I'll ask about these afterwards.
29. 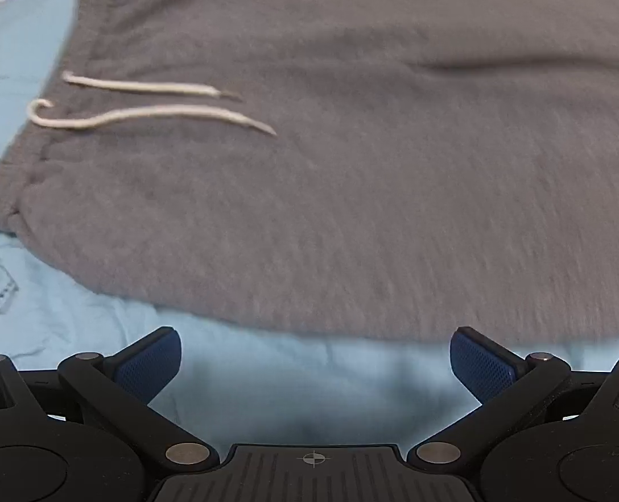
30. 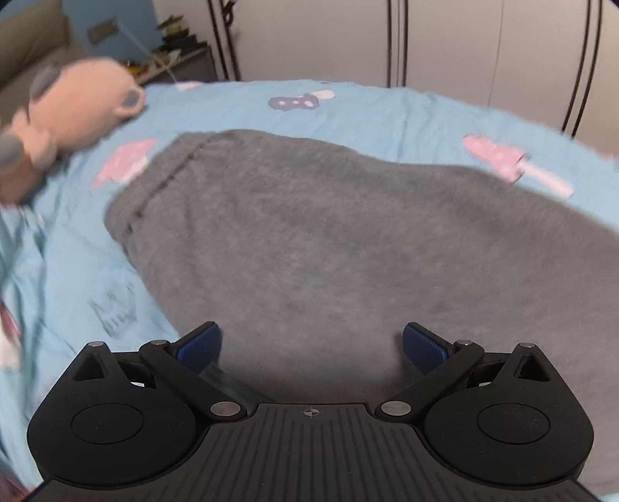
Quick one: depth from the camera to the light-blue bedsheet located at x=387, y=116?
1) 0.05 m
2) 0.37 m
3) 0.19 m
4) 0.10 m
2)
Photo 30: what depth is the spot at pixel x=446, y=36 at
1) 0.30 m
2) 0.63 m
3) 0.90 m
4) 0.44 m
3)
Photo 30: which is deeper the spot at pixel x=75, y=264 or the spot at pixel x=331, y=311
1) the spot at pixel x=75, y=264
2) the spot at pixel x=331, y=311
1)
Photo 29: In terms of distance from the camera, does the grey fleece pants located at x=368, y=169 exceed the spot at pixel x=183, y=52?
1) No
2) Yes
1)
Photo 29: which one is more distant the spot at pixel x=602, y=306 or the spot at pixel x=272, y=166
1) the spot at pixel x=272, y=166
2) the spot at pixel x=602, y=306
1)
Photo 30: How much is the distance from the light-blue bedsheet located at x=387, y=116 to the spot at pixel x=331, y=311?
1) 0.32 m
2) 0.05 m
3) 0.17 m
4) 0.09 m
1)
